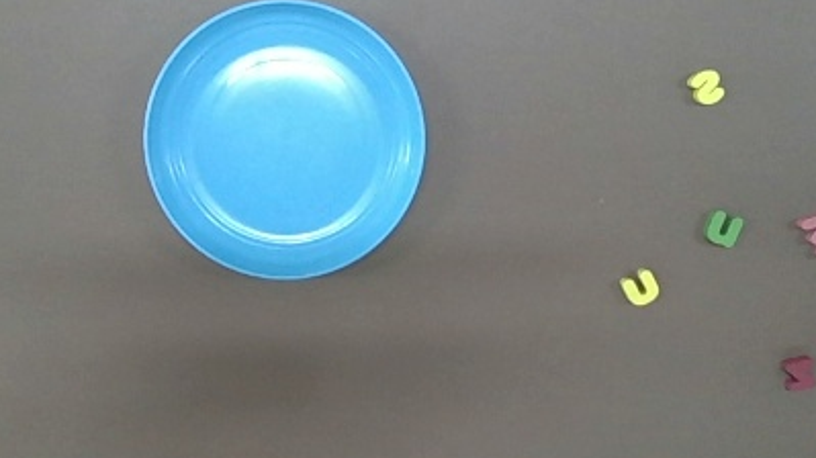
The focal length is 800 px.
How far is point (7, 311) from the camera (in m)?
0.599
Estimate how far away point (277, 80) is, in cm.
56.9
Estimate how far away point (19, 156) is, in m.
0.582
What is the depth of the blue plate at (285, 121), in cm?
56.3
